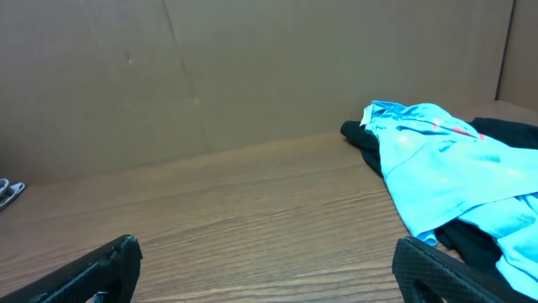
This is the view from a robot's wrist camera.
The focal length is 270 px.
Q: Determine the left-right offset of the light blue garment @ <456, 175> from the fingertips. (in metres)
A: Right 0.233 metres
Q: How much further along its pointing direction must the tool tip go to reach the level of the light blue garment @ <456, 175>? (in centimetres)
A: 22.0 centimetres
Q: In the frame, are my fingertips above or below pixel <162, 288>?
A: Above
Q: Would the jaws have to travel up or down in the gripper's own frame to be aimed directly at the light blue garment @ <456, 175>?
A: Down
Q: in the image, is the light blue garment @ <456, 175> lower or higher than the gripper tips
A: Higher
